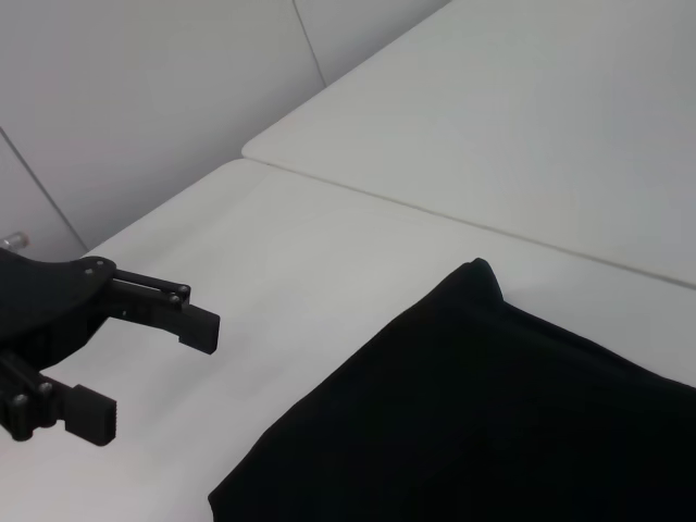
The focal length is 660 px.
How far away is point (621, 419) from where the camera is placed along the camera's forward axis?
0.35 meters

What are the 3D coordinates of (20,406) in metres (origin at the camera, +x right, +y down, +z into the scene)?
(-0.153, 0.066, 0.305)

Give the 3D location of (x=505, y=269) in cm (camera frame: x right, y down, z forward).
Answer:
(10.8, 0.5, 47.4)

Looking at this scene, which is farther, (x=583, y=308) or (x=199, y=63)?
(x=199, y=63)

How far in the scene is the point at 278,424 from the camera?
425 mm

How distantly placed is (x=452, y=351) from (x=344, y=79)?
561 millimetres

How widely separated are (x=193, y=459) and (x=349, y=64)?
25.62 inches

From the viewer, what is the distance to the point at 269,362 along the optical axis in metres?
0.48

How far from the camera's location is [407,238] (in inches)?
21.53

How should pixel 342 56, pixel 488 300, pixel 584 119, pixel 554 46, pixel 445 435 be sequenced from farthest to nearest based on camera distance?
pixel 342 56 → pixel 554 46 → pixel 584 119 → pixel 488 300 → pixel 445 435

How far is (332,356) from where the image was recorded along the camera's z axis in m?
0.46

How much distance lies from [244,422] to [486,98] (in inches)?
17.24

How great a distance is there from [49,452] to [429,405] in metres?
0.28

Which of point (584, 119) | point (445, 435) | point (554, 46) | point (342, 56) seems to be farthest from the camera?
point (342, 56)

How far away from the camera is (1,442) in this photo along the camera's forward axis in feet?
1.69

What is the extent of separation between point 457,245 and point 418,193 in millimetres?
98

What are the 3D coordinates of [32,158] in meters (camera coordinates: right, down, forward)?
(-0.354, -0.115, 0.731)

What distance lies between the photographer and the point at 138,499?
418 mm

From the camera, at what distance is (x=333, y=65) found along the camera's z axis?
0.92 meters

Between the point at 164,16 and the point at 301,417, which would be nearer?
the point at 301,417

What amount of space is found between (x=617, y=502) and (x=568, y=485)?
0.02m

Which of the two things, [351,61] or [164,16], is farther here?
[351,61]

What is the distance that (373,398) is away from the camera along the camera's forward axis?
0.42 metres
